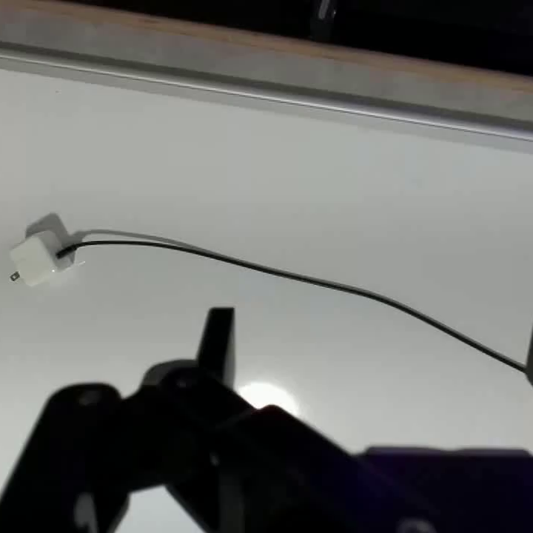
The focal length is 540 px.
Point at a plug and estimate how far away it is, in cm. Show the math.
Location: (38, 263)
Edge pixels: (13, 273), (61, 244)
Apparent span = √((61 − 13)² + (273 − 244)²) = 56 px
Real span ≈ 5.7 cm
Distance = focal length × real span ÷ apparent span = 540 × 5.7 ÷ 56 = 55.0 cm
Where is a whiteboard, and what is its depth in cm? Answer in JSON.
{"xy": [495, 235], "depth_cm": 47.0}
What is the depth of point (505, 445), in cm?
51.4
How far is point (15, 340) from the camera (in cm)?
61.0
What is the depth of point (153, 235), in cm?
54.1
